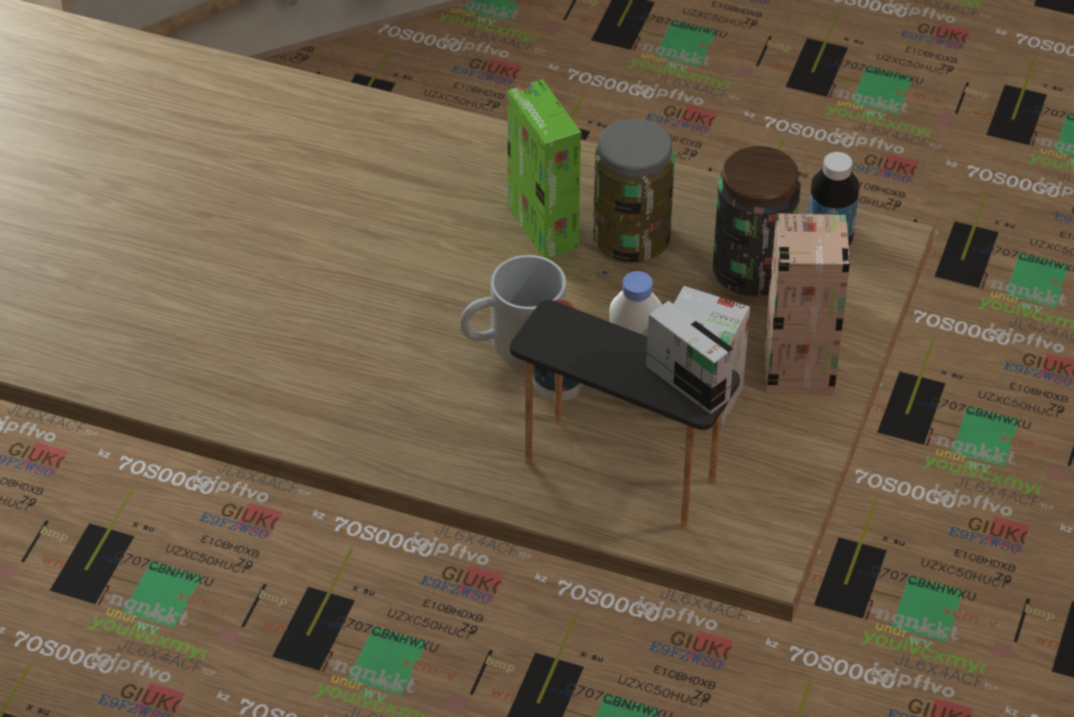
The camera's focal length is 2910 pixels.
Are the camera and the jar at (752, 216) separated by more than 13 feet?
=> No.
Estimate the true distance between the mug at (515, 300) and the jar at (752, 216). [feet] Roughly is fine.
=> 1 foot.
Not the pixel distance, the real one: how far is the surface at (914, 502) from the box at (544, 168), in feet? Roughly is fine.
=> 4 feet.
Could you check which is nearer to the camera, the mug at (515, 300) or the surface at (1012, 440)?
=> The mug at (515, 300).
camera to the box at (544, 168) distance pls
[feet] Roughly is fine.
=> 10 feet.
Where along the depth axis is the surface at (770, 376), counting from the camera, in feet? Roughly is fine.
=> 10 feet.
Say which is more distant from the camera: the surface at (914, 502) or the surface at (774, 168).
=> The surface at (914, 502).
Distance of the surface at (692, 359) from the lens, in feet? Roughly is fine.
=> 9 feet.
